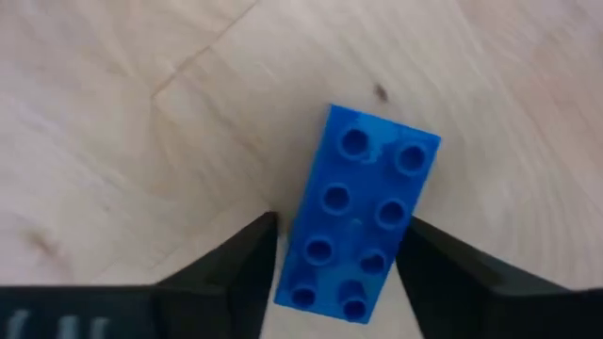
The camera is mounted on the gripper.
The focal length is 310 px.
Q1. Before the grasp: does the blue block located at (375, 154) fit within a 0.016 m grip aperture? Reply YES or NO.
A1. NO

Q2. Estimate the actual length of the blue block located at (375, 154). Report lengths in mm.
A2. I'd say 57 mm.

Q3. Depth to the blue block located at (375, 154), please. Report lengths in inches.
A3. I'd say 3.1 in.

